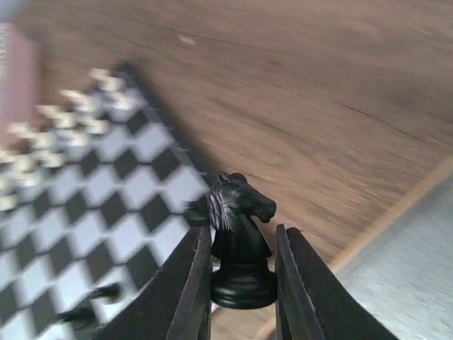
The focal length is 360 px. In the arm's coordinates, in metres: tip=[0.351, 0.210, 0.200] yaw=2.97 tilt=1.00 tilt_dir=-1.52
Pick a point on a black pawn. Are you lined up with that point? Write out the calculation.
Black pawn: pixel (111, 291)
Spot straight below the gripper: (243, 248)
Offset right in the picture ≈ -0.168 m
Offset up in the picture ≈ 0.005 m (measured parallel to the ground, though from here the point appears below the landing spot)
Picture right, in the arm's axes = (cos(yaw), sin(yaw)) = (cos(2.97), sin(2.97)) = (-0.985, 0.171)
Picture up, in the arm's axes = (-sin(yaw), cos(yaw)) = (-0.171, -0.985)
Move = offset right × picture right + offset up × picture up = -0.168 × (-0.985, 0.171) + 0.005 × (-0.171, -0.985) = (0.165, -0.034) m
Goal = tip + move = (0.351, 0.210) + (0.165, -0.034) = (0.516, 0.176) m
Length of the move = √(0.165² + (-0.034)²) = 0.168 m
Lined up (within 0.02 m)? 0.168 ≥ 0.02, so no
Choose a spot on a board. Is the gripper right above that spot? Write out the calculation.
Board: pixel (84, 224)
Spot straight below the gripper: (243, 248)
Offset right in the picture ≈ -0.213 m
Offset up in the picture ≈ 0.063 m
Picture right, in the arm's axes = (cos(yaw), sin(yaw)) = (cos(2.97), sin(2.97)) = (-0.985, 0.171)
Picture up, in the arm's axes = (-sin(yaw), cos(yaw)) = (-0.171, -0.985)
Move = offset right × picture right + offset up × picture up = -0.213 × (-0.985, 0.171) + 0.063 × (-0.171, -0.985) = (0.199, -0.098) m
Goal = tip + move = (0.351, 0.210) + (0.199, -0.098) = (0.550, 0.112) m
Length of the move = √(0.199² + (-0.098)²) = 0.222 m
Lined up (within 0.02 m)? 0.222 ≥ 0.02, so no
